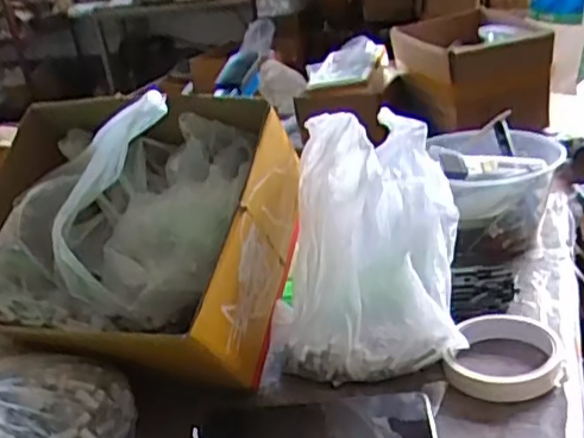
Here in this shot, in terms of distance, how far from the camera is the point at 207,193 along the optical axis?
0.514 m

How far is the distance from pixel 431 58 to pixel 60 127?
3.683ft

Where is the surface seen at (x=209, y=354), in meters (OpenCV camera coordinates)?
(-0.056, 0.093, 0.475)

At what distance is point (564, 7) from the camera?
6.173 ft

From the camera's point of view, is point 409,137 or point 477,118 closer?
point 409,137

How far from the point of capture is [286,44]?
2.108 metres

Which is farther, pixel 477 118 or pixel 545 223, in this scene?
pixel 477 118

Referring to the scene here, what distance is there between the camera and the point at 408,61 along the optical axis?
1.650 m

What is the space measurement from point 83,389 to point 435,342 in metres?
0.253

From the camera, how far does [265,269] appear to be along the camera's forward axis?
0.531 m

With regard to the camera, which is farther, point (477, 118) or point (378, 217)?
point (477, 118)

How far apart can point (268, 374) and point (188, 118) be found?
213mm

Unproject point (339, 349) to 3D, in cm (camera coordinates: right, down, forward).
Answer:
(3.8, 10.3, 54.2)

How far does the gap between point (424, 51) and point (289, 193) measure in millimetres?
1112

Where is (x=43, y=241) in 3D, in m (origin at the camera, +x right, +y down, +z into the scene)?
(-0.188, 0.017, 0.528)

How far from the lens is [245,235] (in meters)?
0.494

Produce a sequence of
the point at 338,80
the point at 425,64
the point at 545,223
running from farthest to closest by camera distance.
1. the point at 338,80
2. the point at 425,64
3. the point at 545,223

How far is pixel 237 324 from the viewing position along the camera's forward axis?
1.628 ft

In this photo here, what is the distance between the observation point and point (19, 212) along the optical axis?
0.527 m

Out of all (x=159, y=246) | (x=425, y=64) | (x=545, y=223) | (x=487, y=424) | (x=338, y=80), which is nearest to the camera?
(x=487, y=424)

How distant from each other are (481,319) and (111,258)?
0.969 ft

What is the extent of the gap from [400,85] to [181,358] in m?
1.430

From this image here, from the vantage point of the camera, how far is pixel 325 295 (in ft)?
1.806
